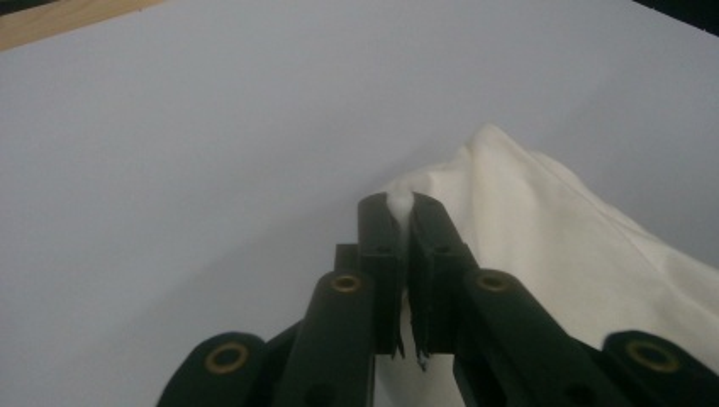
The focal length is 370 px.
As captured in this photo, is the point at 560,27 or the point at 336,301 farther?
the point at 560,27

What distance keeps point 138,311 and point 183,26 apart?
9.22 inches

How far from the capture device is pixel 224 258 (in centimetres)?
18.5

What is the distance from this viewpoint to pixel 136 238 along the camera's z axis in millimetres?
189

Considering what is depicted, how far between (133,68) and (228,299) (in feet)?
0.640

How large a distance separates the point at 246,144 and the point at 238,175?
2.4 cm

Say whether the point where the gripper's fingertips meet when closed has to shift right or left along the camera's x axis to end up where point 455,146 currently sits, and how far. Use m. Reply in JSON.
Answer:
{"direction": "right", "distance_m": 0.053}

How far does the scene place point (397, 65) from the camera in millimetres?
285

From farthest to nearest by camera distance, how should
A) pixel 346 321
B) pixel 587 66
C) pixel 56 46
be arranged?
pixel 587 66 → pixel 56 46 → pixel 346 321

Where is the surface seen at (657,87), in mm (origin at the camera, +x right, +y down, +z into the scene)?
(238, -93, 292)

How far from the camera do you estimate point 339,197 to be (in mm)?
211

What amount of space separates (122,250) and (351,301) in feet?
0.546

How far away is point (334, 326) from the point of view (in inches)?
2.37

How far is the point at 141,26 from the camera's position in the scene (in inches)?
11.45

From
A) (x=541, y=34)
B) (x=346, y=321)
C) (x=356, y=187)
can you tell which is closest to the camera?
(x=346, y=321)

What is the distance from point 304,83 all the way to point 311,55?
0.035 meters

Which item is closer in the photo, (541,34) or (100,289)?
(100,289)

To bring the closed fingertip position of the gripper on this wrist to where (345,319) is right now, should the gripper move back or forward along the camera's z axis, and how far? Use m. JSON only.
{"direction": "back", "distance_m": 0.051}

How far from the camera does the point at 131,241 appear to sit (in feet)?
0.614

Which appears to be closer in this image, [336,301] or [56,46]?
[336,301]

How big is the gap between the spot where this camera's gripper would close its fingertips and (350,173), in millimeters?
112

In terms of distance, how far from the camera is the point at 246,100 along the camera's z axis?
252mm

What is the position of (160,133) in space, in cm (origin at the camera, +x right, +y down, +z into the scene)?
(-12.5, -4.4, 23.0)

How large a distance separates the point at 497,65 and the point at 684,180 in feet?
0.491

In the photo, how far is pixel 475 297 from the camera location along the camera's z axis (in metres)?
0.067

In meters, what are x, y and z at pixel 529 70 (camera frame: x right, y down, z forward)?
(0.136, -0.107, 0.293)

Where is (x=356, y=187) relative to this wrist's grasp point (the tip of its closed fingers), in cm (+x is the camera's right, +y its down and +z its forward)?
(-1.1, -1.7, 10.2)
